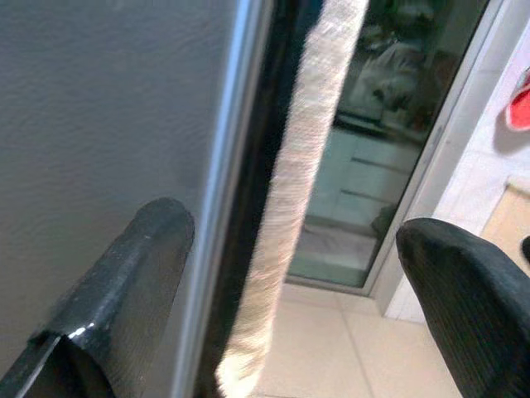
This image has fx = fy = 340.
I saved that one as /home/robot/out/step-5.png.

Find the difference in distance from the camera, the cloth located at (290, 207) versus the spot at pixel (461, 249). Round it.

2 inches

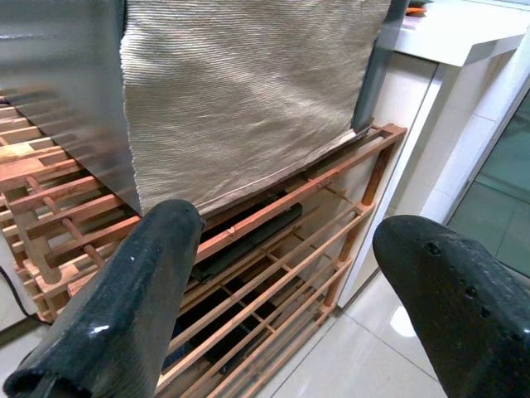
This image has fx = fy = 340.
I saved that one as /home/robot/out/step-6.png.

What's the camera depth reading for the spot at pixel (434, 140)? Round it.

28 inches

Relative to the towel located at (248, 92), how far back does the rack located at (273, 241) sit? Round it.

13 inches

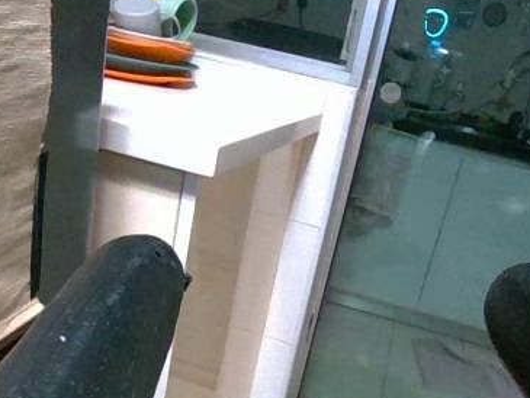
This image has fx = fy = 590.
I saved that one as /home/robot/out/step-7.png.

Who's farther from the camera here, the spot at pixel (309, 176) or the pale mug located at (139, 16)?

The spot at pixel (309, 176)

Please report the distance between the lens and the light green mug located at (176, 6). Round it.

38 inches

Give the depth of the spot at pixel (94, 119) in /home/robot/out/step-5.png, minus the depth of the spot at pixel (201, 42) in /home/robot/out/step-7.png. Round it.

-39 inches

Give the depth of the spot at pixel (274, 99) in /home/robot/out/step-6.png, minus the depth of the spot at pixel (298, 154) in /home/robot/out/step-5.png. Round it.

7 inches

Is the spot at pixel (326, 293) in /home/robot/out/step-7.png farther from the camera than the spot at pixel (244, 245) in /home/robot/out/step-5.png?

Yes

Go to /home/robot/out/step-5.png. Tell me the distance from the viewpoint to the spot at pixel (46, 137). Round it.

4 inches

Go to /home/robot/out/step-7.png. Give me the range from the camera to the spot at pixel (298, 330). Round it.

44 inches

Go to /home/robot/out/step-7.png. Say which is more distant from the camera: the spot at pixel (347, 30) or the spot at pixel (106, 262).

The spot at pixel (347, 30)

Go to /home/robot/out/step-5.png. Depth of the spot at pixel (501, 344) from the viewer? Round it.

2 inches

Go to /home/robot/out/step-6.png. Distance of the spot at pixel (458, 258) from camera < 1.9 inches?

No

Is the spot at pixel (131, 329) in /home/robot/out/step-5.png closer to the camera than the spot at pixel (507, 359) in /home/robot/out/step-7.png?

Yes

